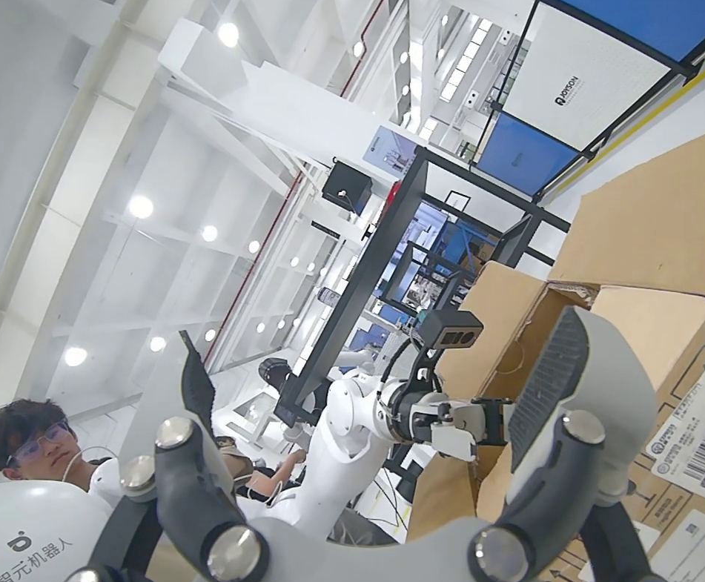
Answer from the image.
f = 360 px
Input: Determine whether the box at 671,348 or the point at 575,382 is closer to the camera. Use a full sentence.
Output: Looking at the box at 671,348 and the point at 575,382, the camera sits closer to the point at 575,382.
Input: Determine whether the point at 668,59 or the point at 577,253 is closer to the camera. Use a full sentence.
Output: Looking at the point at 668,59 and the point at 577,253, the camera sits closer to the point at 577,253.
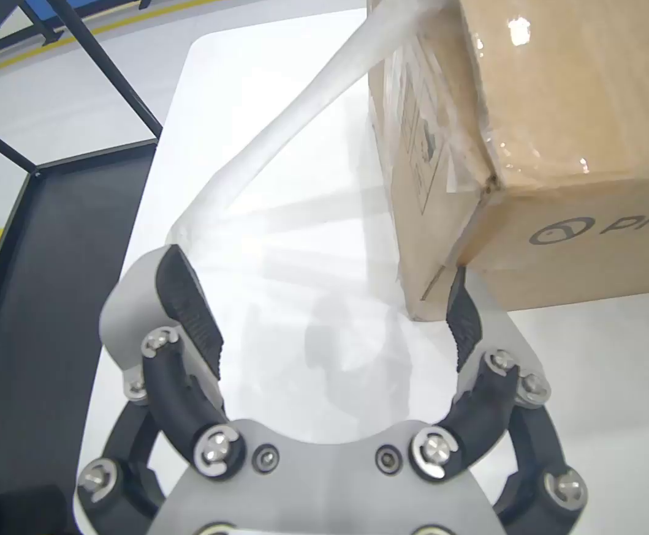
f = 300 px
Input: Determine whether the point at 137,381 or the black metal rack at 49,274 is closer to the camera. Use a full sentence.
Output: Looking at the point at 137,381 and the black metal rack at 49,274, the camera sits closer to the point at 137,381.
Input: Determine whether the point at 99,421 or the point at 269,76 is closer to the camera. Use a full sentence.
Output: Looking at the point at 99,421 and the point at 269,76, the camera sits closer to the point at 99,421.
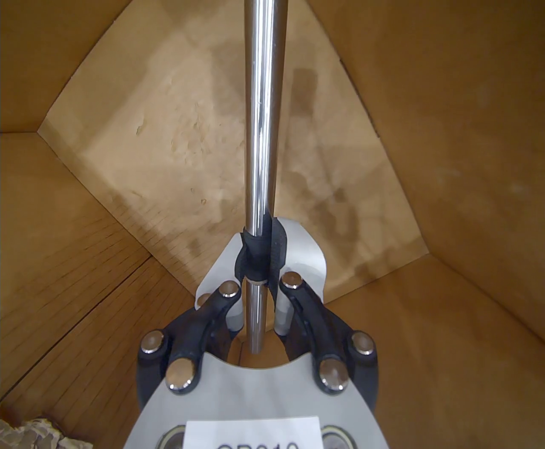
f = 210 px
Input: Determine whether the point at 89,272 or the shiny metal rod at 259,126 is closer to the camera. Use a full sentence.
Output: Looking at the point at 89,272 and the shiny metal rod at 259,126, the camera sits closer to the shiny metal rod at 259,126.
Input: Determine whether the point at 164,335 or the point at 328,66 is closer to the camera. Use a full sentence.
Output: Looking at the point at 164,335 and the point at 328,66, the camera sits closer to the point at 164,335.
